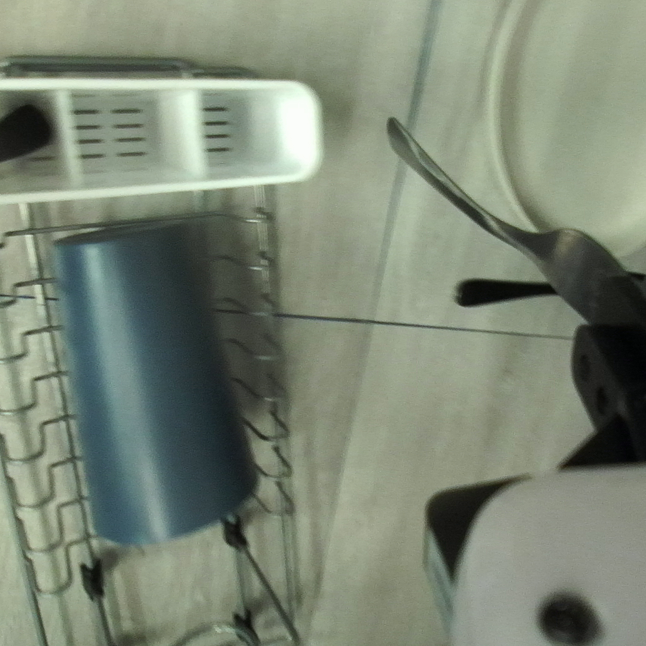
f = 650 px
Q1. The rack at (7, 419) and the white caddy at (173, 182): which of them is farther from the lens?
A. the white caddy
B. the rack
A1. B

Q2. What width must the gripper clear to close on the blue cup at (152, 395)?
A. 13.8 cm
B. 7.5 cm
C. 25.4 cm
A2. B

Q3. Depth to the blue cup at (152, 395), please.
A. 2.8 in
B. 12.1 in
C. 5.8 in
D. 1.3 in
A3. B

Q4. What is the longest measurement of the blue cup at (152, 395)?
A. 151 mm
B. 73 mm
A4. A

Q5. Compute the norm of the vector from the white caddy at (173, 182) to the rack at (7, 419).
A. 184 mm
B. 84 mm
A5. A

